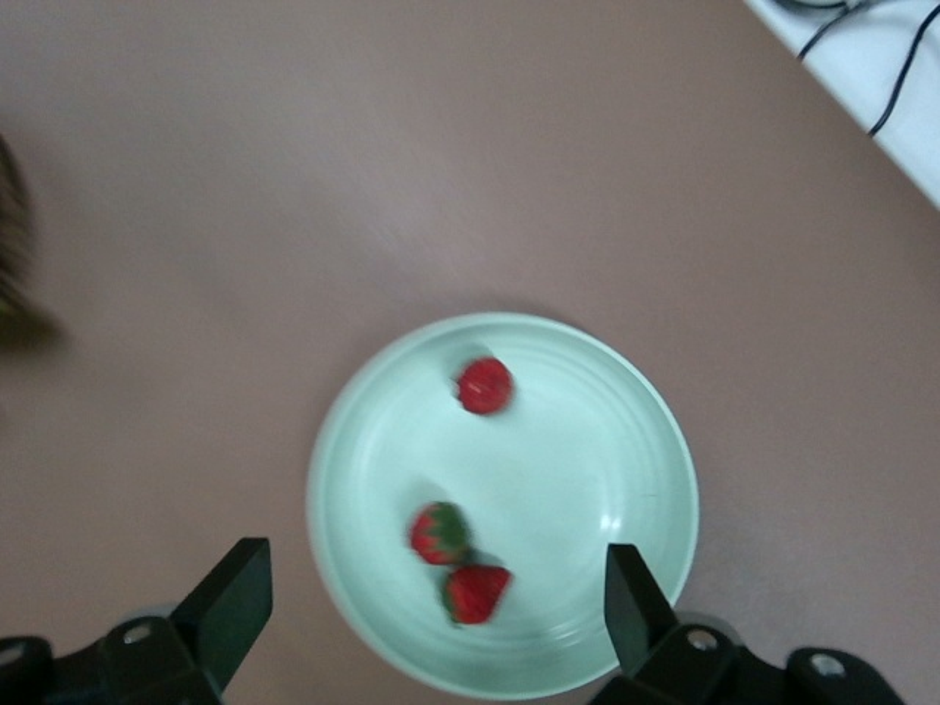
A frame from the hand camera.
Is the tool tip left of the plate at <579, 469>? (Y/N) Y.
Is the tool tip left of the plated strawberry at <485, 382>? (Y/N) Y.
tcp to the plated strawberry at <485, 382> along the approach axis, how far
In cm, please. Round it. 13 cm.
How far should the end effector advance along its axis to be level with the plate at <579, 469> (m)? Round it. 0.15 m.
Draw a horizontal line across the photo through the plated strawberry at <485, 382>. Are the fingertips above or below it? Below.
